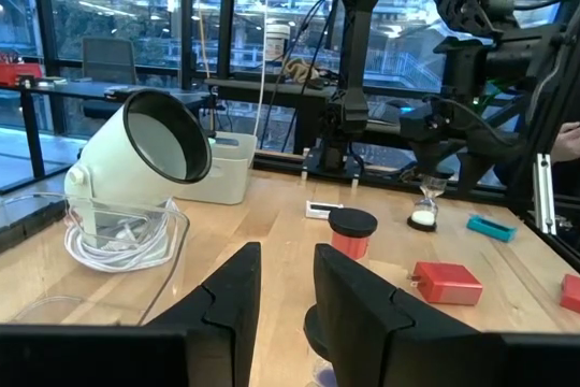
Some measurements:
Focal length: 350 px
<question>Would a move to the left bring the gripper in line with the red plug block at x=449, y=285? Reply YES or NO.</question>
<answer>NO</answer>
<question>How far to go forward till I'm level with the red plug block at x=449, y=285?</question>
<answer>22.2 cm</answer>
